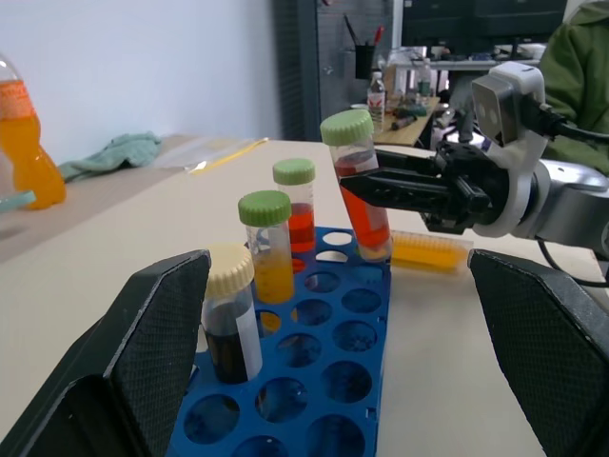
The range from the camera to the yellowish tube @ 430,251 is 14.1 in.
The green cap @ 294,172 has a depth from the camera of 11.3 in.
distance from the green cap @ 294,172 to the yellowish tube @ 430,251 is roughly 6.3 in
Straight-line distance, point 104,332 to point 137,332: 0.2 in.
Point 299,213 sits 12.2 in from the camera.
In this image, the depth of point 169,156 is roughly 29.3 in.
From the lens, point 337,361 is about 8.3 in away.
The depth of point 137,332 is 2.5 in.
